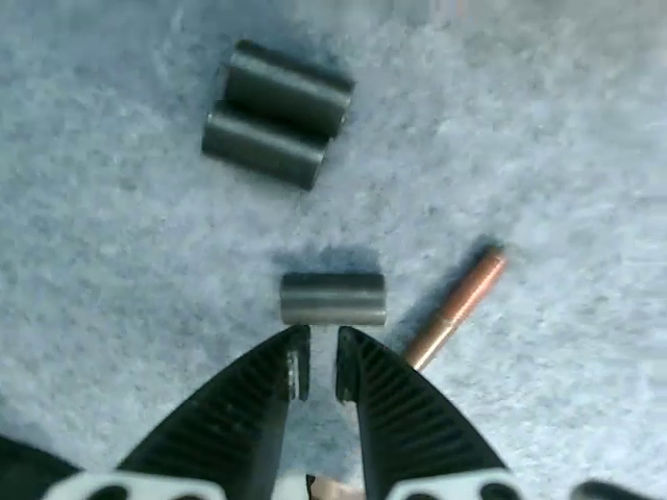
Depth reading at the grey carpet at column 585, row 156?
14.8 centimetres, roughly.
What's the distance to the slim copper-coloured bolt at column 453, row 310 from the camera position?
About 16.2 centimetres.
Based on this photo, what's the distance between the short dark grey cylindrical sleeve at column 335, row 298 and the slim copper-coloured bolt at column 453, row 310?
That's roughly 4.2 centimetres.
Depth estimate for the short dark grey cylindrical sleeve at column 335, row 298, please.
Estimated at 15.7 centimetres.
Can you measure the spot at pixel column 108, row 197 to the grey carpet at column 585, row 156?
~15.5 centimetres
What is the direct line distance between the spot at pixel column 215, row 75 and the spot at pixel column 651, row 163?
About 13.8 centimetres apart.
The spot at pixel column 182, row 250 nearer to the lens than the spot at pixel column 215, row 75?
no
